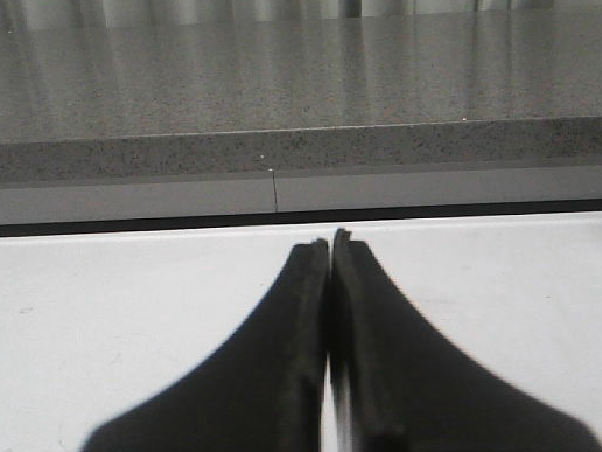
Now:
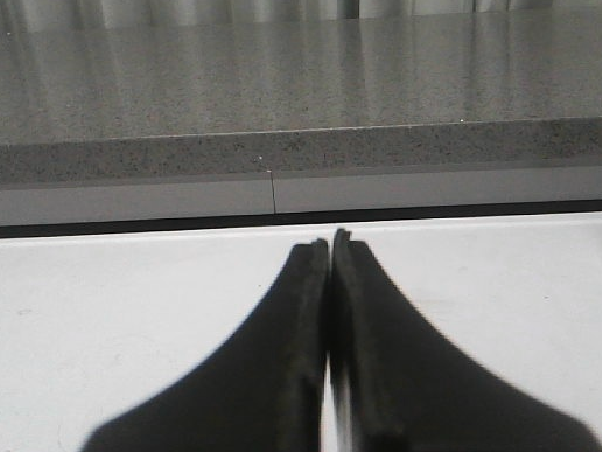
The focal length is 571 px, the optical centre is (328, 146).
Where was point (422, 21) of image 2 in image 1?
[424, 20]
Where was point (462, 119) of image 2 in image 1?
[464, 118]
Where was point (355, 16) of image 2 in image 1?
[356, 15]
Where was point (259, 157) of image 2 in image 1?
[261, 155]
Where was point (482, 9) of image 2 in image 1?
[483, 9]
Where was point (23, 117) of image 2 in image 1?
[24, 115]
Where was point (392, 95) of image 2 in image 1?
[394, 94]
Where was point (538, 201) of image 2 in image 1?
[540, 200]
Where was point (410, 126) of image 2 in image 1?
[411, 125]
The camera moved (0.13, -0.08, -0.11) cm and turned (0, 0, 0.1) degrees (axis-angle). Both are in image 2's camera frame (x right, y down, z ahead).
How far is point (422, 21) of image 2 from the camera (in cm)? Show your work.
Match in image 1: (424, 20)
Lens distortion: small
With the camera's turn undone = (424, 20) rotated by (0, 0, -0.1) degrees = (424, 20)
Disparity in x = 424 − 422 = 2 px, too small to triangulate
Depth ≈ 100.2 cm
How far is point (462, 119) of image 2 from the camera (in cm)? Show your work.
Match in image 1: (464, 118)
Lens distortion: small
With the camera's turn undone = (464, 118) rotated by (0, 0, -0.1) degrees = (464, 118)
Disparity in x = 464 − 462 = 2 px, too small to triangulate
Depth ≈ 51.3 cm
